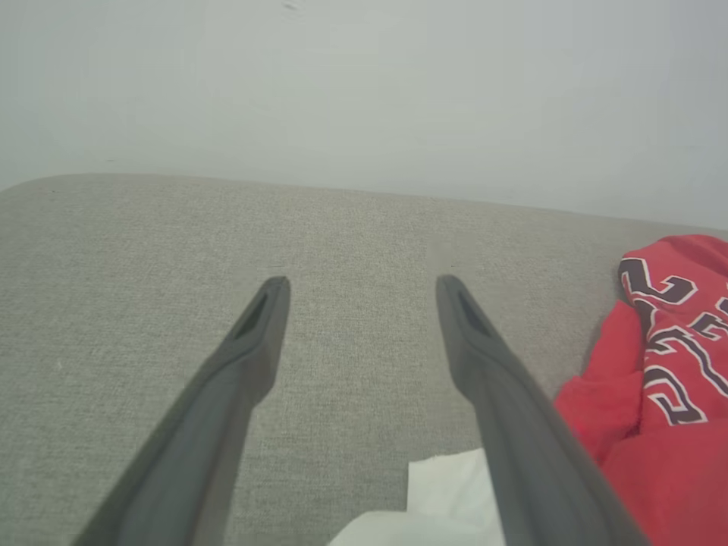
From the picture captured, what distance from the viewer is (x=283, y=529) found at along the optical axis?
0.164 m

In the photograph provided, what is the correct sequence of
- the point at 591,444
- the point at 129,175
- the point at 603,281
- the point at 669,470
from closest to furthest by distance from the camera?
the point at 669,470 < the point at 591,444 < the point at 603,281 < the point at 129,175

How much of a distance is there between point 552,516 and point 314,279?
24.5 cm

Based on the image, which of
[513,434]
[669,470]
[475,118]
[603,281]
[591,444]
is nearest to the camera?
[513,434]

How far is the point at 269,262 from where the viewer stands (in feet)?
0.974

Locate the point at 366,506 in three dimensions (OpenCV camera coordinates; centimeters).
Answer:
(0.1, 10.8, 17.2)

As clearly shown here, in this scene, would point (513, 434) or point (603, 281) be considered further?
point (603, 281)

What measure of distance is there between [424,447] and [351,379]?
0.179ft

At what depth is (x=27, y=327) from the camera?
229 millimetres

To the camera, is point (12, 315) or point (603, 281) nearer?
point (12, 315)

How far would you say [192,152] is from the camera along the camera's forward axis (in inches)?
21.78

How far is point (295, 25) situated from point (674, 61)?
53.5 centimetres

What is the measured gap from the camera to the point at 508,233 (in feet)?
1.232

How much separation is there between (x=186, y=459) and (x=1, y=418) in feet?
0.676

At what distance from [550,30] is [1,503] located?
26.06 inches

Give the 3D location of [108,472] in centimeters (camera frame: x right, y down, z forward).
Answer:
(-11.9, 9.3, 17.3)

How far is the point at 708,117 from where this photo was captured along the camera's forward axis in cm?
53.9

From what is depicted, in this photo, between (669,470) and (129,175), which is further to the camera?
(129,175)

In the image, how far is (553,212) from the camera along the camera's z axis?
17.38 inches

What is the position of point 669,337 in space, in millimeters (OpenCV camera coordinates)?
(185, 40, 215)

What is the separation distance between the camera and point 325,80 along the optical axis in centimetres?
49.7

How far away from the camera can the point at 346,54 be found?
0.479 meters

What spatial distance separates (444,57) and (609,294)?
36.9 centimetres
